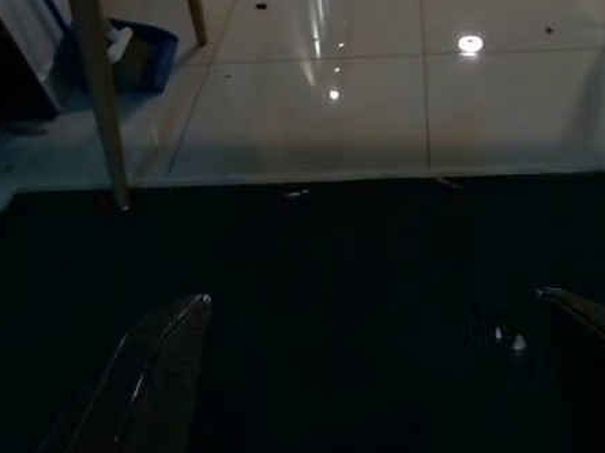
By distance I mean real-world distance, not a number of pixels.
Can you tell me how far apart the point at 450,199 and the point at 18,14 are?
3.502 feet

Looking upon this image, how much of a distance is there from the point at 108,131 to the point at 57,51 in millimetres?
536

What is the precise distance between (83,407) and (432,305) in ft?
2.963

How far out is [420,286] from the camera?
965 mm

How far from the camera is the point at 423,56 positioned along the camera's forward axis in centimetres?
141.5

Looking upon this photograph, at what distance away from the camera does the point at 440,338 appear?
0.898 m

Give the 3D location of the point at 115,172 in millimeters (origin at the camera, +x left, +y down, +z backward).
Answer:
(372, -108, -1145)

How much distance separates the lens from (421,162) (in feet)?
3.840

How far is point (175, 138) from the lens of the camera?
52.86 inches

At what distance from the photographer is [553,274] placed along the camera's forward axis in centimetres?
94.0

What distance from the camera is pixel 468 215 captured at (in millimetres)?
1052

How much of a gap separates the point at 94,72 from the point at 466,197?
2.346 feet

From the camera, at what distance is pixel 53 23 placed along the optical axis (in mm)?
1452

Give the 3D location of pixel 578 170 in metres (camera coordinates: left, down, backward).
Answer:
(-0.549, -0.111, -1.087)

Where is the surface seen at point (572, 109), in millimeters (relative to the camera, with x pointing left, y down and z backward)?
(-597, -258, -1208)

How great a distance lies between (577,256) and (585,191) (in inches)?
6.42

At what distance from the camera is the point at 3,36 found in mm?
1298
